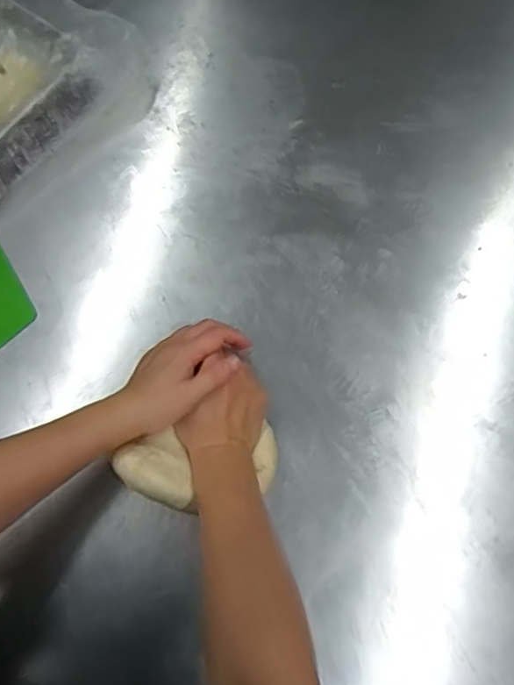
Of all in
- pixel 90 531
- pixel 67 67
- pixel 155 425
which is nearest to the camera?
pixel 155 425

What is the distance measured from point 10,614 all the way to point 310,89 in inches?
25.70

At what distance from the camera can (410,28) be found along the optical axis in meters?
0.724

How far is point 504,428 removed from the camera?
59.5cm

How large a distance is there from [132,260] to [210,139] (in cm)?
17.8

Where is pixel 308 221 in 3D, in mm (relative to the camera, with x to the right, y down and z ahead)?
(59, -140, 640)

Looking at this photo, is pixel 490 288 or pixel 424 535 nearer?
pixel 424 535

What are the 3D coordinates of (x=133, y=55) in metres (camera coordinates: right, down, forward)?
(-0.146, -0.341, 0.653)

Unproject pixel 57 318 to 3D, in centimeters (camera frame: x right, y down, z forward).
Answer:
(-21.8, -2.8, 63.0)

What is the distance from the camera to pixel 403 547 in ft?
1.861

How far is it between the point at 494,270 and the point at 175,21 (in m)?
0.514

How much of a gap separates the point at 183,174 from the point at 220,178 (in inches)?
1.73

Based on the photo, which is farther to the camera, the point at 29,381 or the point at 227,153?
the point at 227,153

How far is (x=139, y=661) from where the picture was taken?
0.537 metres

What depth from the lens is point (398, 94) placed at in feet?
2.284

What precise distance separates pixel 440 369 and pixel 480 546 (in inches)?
6.93

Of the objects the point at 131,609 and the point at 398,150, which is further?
the point at 398,150

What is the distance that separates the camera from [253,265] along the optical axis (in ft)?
2.059

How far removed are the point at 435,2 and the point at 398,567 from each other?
0.710m

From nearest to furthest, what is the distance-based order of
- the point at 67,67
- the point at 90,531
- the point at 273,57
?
the point at 90,531 → the point at 67,67 → the point at 273,57

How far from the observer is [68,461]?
0.474m

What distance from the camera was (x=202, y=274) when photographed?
62.3 cm

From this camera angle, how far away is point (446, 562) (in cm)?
56.4
